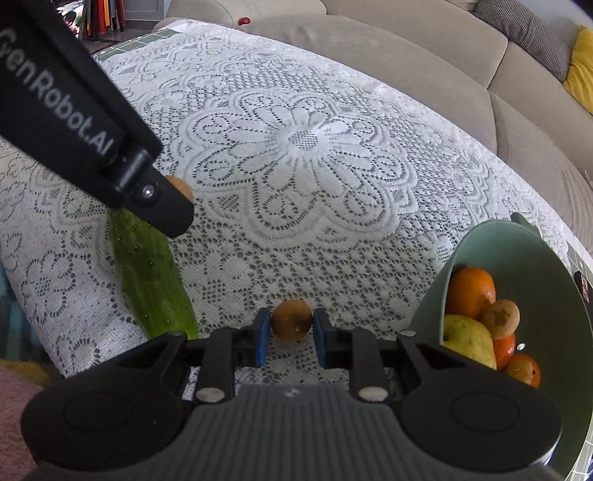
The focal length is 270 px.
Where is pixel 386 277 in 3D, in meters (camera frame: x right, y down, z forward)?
(0.073, 0.022, 0.207)

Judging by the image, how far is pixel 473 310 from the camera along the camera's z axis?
0.494 ft

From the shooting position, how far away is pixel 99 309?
15.3 centimetres

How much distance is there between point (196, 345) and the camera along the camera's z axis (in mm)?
85

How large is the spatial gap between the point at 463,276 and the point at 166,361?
0.177 metres

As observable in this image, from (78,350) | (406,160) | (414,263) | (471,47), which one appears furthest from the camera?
(471,47)

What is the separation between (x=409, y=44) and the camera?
2.312 ft

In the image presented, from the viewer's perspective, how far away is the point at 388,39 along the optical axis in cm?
66.2

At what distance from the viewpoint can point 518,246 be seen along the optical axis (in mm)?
158

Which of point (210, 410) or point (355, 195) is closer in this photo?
point (210, 410)

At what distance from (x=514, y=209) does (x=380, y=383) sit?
1.314 ft

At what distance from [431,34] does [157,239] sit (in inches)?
47.32

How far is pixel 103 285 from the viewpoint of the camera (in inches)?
6.36

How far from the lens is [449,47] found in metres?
0.737

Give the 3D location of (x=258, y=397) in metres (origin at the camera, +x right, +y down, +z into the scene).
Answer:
(-0.007, 0.033, 0.056)

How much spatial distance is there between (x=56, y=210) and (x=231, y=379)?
0.239 meters

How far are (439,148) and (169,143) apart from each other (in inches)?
13.45

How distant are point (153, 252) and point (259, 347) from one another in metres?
0.087

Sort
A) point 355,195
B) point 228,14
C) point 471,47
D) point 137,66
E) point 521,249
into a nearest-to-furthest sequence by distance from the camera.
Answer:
1. point 521,249
2. point 355,195
3. point 137,66
4. point 228,14
5. point 471,47

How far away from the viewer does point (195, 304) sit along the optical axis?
17.0cm

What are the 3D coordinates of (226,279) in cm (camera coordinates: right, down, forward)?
(-4.4, 2.0, 18.4)

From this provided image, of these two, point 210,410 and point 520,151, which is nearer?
point 210,410

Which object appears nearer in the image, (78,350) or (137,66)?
(78,350)
